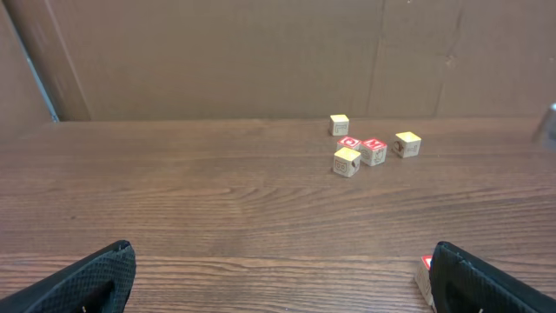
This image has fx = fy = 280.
> left or right of the jaws: the pale block at (406, 144)
Right.
> What's the depth of the pale block at (406, 144) in this frame, in cm? Round it.
45 cm.
